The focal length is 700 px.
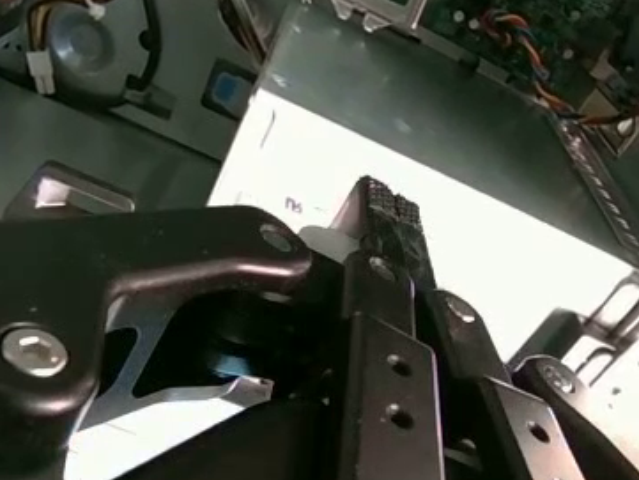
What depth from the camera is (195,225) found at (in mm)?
113

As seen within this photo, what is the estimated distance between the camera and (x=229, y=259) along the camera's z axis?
4.30 inches

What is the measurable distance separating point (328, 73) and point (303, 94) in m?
0.030

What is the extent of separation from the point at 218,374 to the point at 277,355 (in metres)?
0.011

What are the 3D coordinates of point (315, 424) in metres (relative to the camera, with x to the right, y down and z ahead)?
(0.000, 0.024, 0.088)

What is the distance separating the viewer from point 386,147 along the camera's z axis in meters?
0.205

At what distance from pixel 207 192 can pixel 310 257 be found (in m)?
0.228

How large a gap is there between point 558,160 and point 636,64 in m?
0.044

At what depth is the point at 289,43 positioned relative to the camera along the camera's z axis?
24.3 centimetres

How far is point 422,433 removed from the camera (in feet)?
0.278

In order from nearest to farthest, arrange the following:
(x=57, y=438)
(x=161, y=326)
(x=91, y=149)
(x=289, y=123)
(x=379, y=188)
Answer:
1. (x=57, y=438)
2. (x=161, y=326)
3. (x=379, y=188)
4. (x=289, y=123)
5. (x=91, y=149)

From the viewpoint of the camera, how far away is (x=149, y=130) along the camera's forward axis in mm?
366

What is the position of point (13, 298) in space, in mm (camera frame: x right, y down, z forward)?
(-35, 7, 80)

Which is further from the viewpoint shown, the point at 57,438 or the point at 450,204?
the point at 450,204

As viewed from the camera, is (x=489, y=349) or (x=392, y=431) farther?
(x=489, y=349)

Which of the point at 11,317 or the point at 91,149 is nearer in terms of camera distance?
the point at 11,317

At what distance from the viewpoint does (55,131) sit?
1.085ft

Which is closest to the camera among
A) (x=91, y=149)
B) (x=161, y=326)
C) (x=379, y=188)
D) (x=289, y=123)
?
(x=161, y=326)

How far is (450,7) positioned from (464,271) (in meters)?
0.147

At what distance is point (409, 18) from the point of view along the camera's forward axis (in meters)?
0.297

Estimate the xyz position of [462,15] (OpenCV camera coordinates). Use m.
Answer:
(0.062, -0.096, 0.310)

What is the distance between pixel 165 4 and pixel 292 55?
0.130 m

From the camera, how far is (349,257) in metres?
0.130
